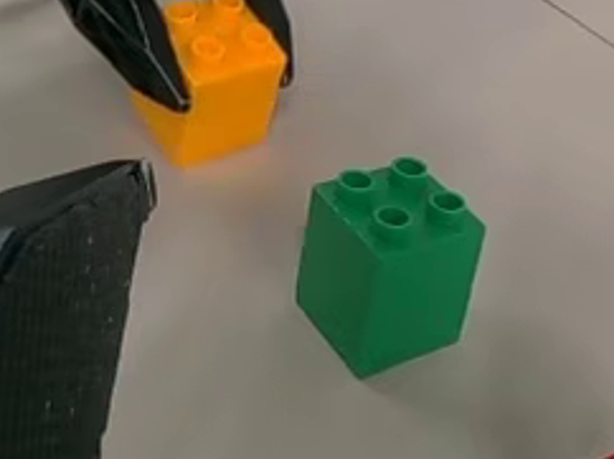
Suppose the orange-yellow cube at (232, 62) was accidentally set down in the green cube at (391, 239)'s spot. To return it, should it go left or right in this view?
Left.
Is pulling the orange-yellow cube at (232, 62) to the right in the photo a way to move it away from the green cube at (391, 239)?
No.
